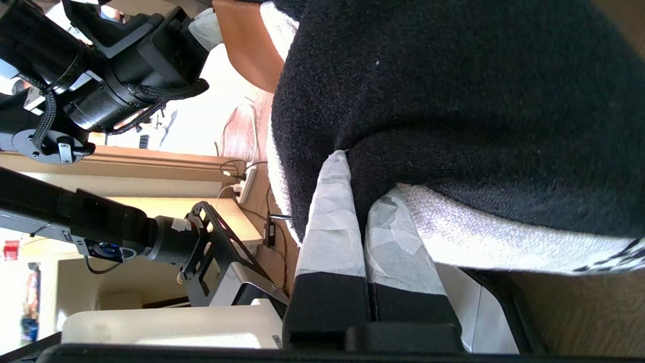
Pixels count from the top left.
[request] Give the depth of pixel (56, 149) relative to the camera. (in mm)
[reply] Approx. 349 mm
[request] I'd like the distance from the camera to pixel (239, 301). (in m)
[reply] Approx. 0.617 m
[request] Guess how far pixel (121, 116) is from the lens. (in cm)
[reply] Approx. 33.8 cm
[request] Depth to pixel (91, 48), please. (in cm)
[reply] Approx. 31.1 cm
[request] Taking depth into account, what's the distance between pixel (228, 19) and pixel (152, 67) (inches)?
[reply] Approx. 3.3 in
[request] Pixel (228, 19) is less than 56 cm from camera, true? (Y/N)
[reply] Y
